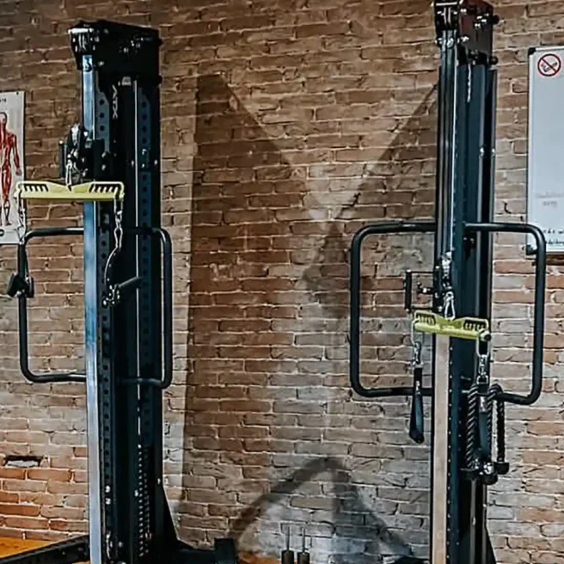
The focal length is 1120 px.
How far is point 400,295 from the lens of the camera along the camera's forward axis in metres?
5.02

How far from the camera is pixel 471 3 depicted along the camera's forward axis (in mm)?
4226

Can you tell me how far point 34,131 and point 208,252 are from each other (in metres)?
1.08

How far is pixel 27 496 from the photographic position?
568 cm

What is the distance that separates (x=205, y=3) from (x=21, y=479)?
2.53 m

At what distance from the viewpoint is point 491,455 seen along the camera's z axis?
429cm

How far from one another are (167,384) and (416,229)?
48.6 inches

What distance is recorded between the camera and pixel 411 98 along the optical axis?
196 inches

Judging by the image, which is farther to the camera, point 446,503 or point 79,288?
point 79,288

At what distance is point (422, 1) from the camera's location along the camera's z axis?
4.97m

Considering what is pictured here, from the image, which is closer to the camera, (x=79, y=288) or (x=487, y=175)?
(x=487, y=175)

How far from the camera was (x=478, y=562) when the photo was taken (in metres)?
4.52

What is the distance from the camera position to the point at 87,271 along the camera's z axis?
4.59 metres

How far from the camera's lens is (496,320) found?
15.9ft

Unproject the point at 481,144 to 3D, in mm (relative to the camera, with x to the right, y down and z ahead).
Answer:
(780, -534, 4396)

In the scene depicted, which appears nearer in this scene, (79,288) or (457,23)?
(457,23)

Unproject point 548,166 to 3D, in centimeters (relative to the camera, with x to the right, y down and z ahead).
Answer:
(113, -49, 476)

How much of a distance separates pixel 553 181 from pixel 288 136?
1224 millimetres

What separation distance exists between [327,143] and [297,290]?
0.68 metres

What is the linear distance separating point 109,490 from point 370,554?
1248 mm

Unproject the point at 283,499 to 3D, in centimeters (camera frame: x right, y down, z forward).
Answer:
(1, 102, 521)
